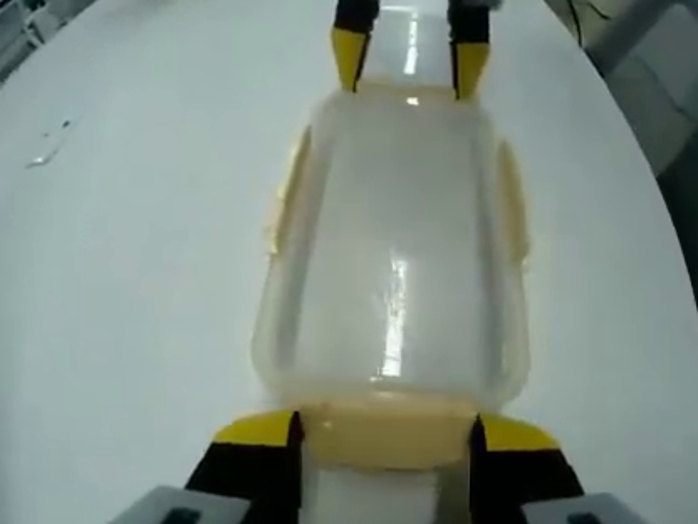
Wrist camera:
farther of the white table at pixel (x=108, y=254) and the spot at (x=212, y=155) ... spot at (x=212, y=155)
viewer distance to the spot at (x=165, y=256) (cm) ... 19.6
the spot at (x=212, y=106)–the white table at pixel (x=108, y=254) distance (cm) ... 14.5
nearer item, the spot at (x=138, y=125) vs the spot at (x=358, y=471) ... spot at (x=358, y=471)
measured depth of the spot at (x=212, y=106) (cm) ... 26.0
